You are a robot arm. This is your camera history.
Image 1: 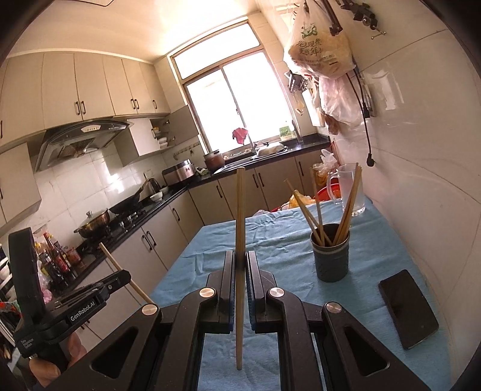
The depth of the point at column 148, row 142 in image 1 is 6 ft.
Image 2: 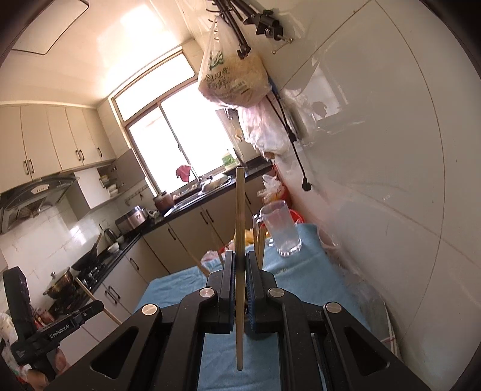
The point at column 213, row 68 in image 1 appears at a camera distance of 6 ft.
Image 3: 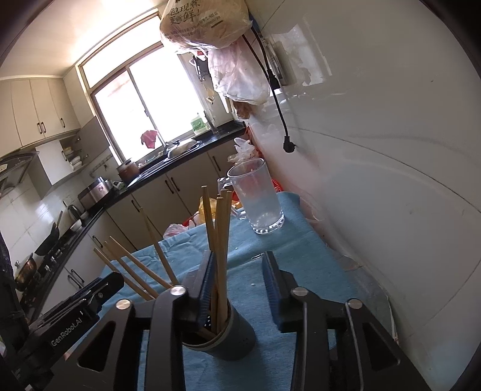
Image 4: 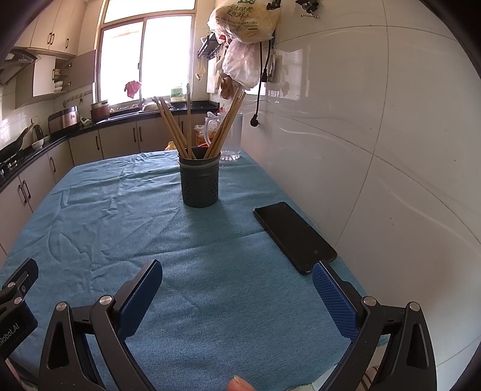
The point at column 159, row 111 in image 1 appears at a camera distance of 6 ft.
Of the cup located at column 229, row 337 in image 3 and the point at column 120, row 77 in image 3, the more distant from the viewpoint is the point at column 120, row 77 in image 3.
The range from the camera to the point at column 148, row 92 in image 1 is 6 ft.
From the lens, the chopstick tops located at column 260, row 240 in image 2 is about 1 ft away.
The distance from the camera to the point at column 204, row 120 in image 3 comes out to 6 ft.
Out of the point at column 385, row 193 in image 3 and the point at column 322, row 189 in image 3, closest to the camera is the point at column 385, row 193 in image 3.
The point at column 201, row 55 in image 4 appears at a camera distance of 4 ft.
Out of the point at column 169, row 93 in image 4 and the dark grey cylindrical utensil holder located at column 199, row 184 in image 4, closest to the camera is the dark grey cylindrical utensil holder located at column 199, row 184 in image 4.
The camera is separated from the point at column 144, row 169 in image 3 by 6 ft.
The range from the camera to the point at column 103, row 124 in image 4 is 4 ft.
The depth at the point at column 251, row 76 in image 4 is 2 ft.
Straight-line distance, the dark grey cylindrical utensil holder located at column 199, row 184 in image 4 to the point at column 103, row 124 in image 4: 5 ft.
